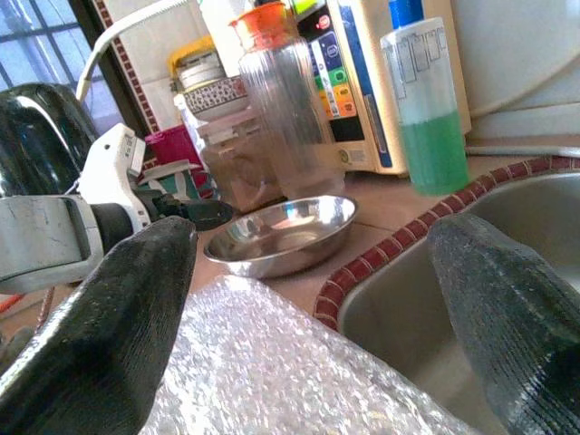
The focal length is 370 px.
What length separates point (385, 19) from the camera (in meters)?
0.379

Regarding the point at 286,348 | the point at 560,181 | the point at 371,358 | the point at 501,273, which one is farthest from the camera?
the point at 560,181

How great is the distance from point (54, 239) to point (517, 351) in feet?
0.789

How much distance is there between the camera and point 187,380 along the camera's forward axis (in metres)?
0.215

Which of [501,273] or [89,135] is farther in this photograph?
[89,135]

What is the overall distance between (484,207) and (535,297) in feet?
1.171

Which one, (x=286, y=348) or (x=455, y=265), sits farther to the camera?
(x=286, y=348)

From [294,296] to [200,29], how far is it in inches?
32.68

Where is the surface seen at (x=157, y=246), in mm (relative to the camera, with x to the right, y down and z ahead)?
(-28, 7, 77)

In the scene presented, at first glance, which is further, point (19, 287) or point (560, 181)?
point (560, 181)

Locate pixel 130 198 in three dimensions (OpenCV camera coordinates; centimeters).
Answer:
(-12.1, -1.1, 27.2)

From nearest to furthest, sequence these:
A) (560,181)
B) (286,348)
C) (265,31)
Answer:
(286,348) → (560,181) → (265,31)

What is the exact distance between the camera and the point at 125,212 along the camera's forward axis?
0.270m

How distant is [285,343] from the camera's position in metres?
0.216

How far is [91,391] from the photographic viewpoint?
0.055 meters

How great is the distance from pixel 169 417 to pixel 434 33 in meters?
0.366

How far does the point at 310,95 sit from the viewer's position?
1.542ft

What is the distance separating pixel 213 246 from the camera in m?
0.385

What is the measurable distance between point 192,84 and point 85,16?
10.87 inches

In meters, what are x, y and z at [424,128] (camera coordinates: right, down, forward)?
(0.134, -0.085, 0.362)

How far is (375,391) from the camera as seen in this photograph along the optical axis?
16.1cm

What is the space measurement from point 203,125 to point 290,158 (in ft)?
0.446

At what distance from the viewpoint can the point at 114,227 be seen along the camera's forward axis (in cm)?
25.6
